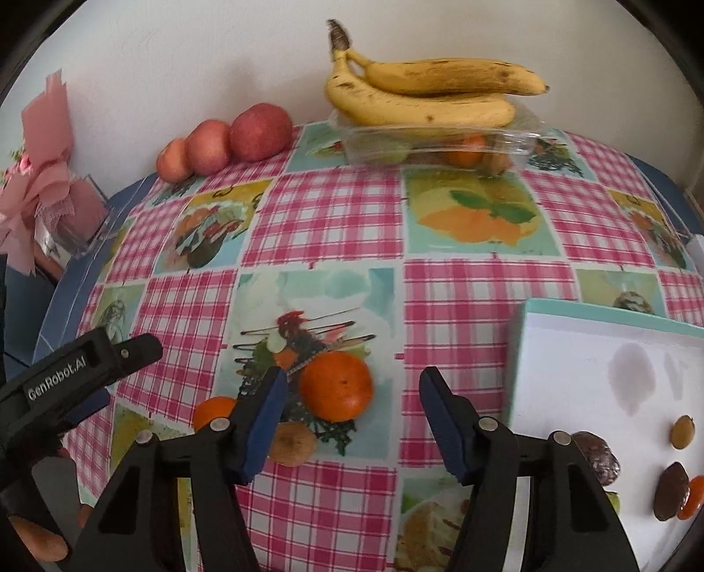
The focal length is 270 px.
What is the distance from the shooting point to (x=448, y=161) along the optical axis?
0.678ft

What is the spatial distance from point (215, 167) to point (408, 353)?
31.7cm

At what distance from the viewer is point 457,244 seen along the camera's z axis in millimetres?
166

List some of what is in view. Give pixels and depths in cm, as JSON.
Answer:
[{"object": "white tray", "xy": [524, 335], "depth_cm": 10.6}, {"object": "large orange", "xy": [337, 385], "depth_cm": 11.8}, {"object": "brown fruit", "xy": [291, 442], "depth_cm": 11.5}]

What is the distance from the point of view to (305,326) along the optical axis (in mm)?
165

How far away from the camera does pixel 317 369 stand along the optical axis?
0.124 metres

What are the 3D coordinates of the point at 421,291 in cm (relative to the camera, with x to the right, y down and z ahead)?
(4.2, -0.7, 15.9)

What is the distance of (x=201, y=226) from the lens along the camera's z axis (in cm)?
23.3

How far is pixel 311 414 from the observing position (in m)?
0.140

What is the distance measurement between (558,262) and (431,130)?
131mm

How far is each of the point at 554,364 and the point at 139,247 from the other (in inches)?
16.11

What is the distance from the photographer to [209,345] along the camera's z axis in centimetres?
17.2

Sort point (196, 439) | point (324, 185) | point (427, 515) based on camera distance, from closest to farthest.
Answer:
point (196, 439) < point (427, 515) < point (324, 185)

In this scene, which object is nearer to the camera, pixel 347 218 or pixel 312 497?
pixel 312 497

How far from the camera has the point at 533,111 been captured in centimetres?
23.1

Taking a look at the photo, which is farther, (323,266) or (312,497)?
(323,266)

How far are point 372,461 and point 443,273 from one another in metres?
0.116

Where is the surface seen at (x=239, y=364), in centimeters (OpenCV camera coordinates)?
(-7.2, 4.0, 16.2)
